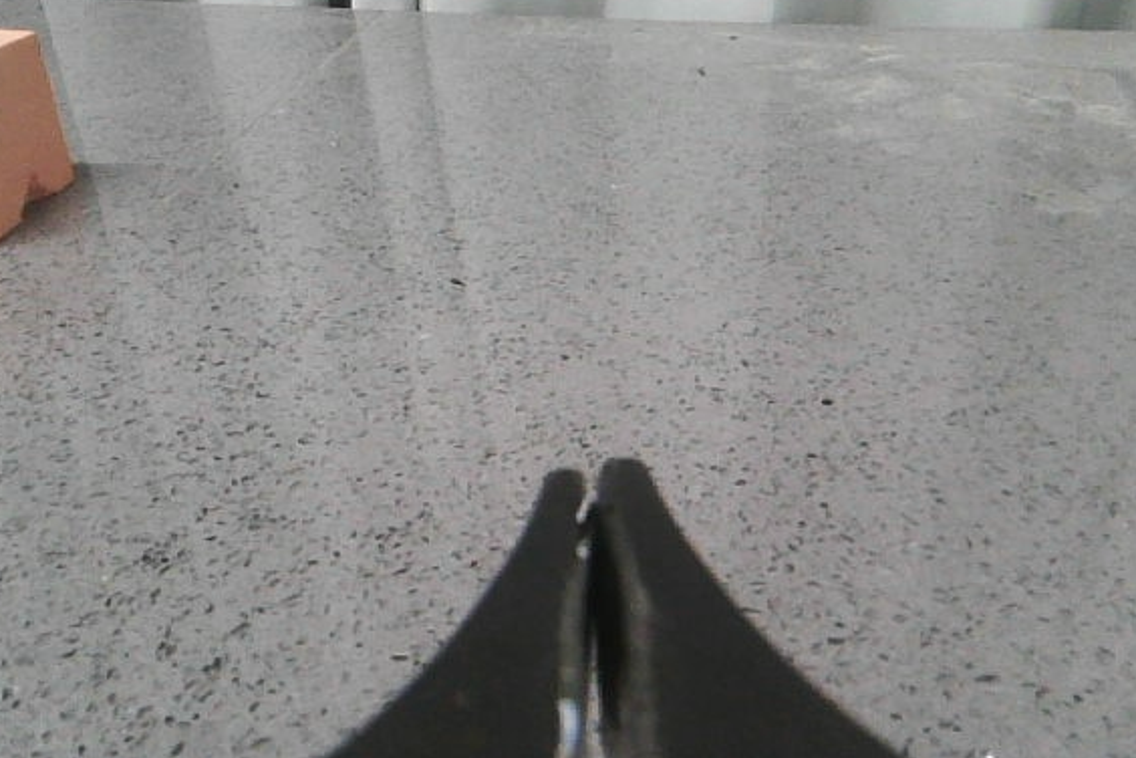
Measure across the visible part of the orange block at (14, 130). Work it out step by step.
Physical size ≈ 7.0 cm
Edge pixels: (14, 31), (14, 228)
Apparent size = 228 - 31 = 197 px
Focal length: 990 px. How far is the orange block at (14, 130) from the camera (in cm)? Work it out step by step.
Depth = focal length × physical size / apparent size = 990 × 7.0 / 197 = 35.2 cm
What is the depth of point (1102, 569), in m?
0.218
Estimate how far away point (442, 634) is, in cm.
20.0
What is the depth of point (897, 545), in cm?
22.3
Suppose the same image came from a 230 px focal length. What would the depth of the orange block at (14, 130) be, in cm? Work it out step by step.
Depth = focal length × physical size / apparent size = 230 × 7.0 / 197 = 8.2 cm
